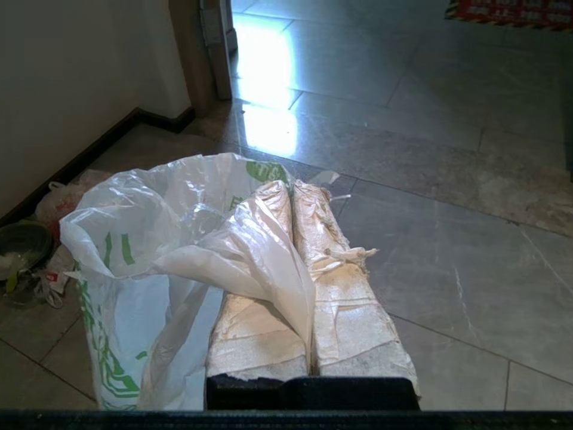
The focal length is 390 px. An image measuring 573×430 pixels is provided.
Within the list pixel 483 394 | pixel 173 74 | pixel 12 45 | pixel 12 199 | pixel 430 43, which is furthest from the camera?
pixel 430 43

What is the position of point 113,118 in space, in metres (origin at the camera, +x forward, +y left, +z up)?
(1.203, 0.565, 0.314)

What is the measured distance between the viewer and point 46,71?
37.25 inches

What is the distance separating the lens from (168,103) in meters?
1.21

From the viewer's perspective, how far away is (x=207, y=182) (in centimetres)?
27.1

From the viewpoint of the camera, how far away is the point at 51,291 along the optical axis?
2.691 ft

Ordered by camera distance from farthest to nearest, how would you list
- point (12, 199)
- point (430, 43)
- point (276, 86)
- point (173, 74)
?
1. point (430, 43)
2. point (276, 86)
3. point (173, 74)
4. point (12, 199)

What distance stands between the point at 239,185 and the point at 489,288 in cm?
75.9

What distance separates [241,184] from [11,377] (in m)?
0.76

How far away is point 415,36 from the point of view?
1732 mm

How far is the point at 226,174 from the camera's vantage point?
27.7cm

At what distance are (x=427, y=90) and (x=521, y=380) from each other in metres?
1.02

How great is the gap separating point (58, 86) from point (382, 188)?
921mm

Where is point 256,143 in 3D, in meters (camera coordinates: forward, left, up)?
(1.214, 0.098, 0.228)

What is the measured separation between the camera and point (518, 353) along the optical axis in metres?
0.75

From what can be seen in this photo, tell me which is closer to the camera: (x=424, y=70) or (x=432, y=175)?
(x=432, y=175)

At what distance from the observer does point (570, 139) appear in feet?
3.94

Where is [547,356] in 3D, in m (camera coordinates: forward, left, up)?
(0.750, -0.484, -0.264)

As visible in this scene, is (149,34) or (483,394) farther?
(149,34)

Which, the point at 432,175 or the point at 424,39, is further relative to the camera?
the point at 424,39

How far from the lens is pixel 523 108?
51.85 inches

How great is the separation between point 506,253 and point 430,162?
1.105 feet

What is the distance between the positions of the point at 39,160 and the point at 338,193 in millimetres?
829
